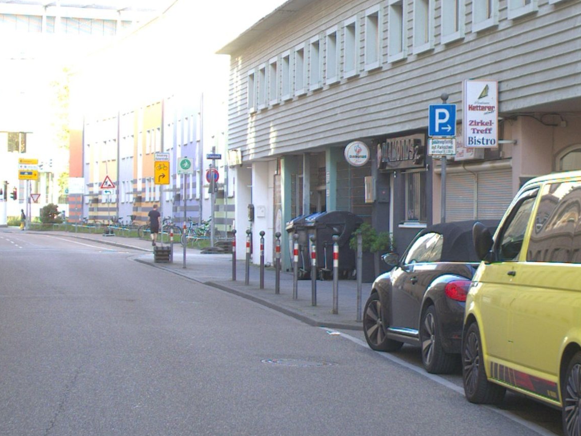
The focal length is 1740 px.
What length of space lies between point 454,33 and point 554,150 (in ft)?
13.8

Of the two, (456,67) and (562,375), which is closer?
(562,375)

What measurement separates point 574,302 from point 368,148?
76.5 feet

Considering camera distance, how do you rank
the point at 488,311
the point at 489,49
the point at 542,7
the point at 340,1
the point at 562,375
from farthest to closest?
the point at 340,1 → the point at 489,49 → the point at 542,7 → the point at 488,311 → the point at 562,375

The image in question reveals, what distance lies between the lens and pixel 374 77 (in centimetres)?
3533

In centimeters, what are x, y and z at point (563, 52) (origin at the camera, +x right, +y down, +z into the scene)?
(371, -223, 2360)

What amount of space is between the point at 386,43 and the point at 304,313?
9.99m

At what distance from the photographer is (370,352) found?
19.2 m

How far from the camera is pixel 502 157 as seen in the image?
90.6 feet

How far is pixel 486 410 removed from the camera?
13.8m

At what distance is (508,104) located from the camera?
25818mm

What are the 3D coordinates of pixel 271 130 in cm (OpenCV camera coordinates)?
(-52, -240, 4842)

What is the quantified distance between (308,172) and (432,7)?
14.8 m

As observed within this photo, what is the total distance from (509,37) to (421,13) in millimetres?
5453

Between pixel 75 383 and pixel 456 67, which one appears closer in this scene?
pixel 75 383

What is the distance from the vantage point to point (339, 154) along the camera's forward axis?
130 feet

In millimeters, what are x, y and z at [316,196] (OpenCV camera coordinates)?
(679, -552, 44811)

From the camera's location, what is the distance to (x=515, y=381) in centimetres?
1328

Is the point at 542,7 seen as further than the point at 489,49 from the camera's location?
No

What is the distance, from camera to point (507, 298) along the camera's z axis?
13463 millimetres

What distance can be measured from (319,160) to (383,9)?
8.96 meters

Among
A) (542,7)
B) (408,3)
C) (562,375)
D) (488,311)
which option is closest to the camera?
(562,375)

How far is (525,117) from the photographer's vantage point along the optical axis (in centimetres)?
2607
